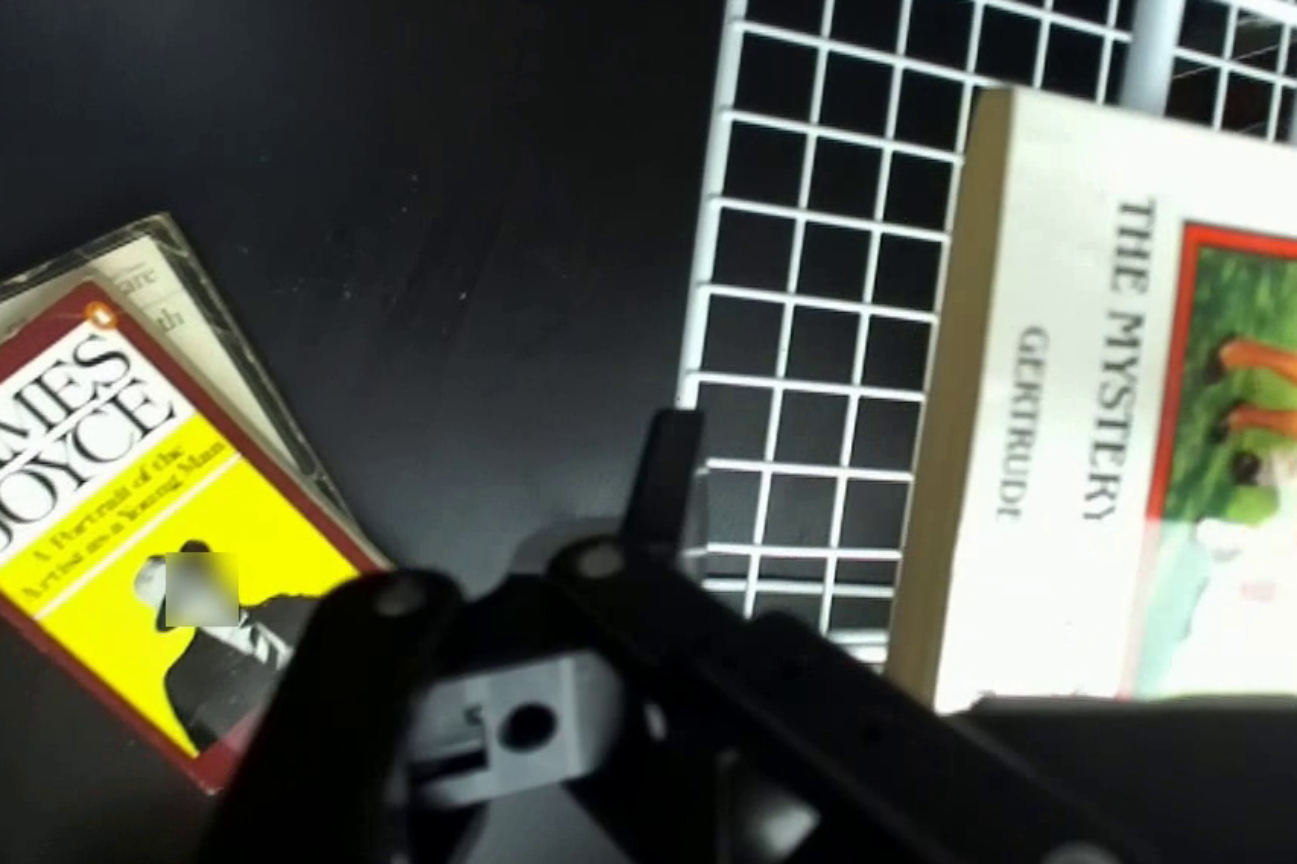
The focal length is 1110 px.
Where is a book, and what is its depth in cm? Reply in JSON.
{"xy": [70, 473], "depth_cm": 41.8}
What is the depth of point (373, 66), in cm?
47.4
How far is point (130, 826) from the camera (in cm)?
46.1
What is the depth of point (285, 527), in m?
0.449
